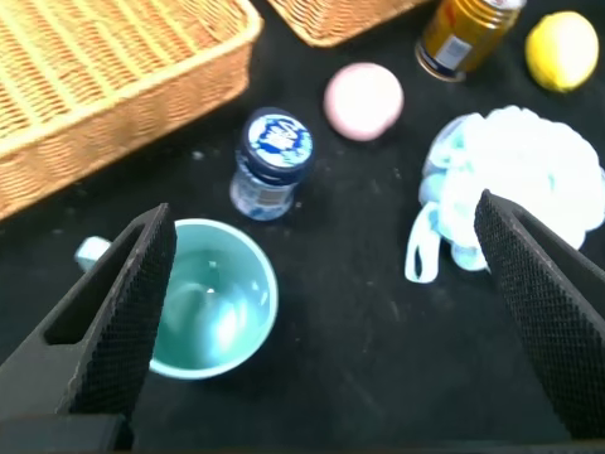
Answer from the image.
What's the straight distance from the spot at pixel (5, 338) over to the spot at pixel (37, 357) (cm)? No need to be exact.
23cm

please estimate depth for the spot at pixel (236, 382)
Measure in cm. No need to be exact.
27cm

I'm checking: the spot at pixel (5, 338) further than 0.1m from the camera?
yes

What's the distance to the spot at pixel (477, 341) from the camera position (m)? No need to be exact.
0.33m

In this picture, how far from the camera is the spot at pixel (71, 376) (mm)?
67mm

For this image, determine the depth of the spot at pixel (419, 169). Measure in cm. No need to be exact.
38cm

